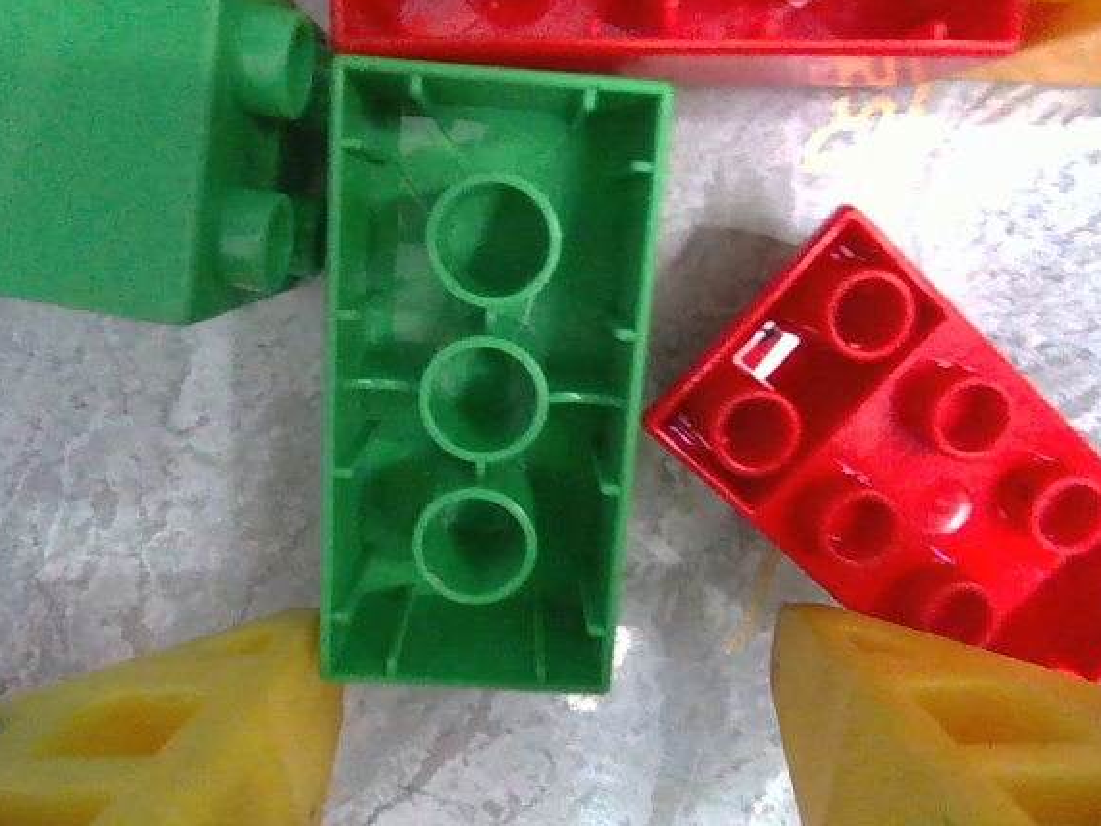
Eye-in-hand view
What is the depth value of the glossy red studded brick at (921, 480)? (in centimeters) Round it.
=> Roughly 8 cm
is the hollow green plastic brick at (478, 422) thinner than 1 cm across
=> No
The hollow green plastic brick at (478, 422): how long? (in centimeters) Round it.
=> Roughly 7 cm
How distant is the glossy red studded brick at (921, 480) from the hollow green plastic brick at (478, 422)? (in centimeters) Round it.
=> Roughly 5 cm
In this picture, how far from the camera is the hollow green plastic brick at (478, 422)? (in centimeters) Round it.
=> Roughly 9 cm
